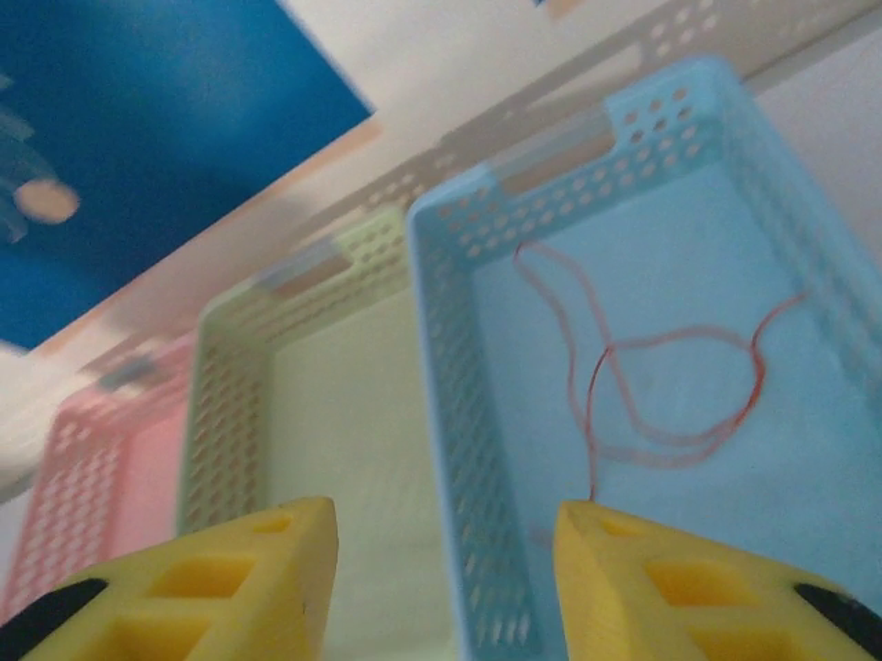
[request] Does the TCP fall short of the blue basket near (693, 219) after 50 centimetres along its heading? (yes/no)
[reply] no
[request] Does the TCP fall short of the pale green basket near (308, 406) after 67 centimetres along its heading? (yes/no)
[reply] no
[request] Is the pale green basket near (308, 406) leftward or rightward of the gripper?
[reply] left
[request] Please report the left/right offset of the blue basket near (693, 219) from the gripper. [centimetres] Round it.
[reply] right: 16
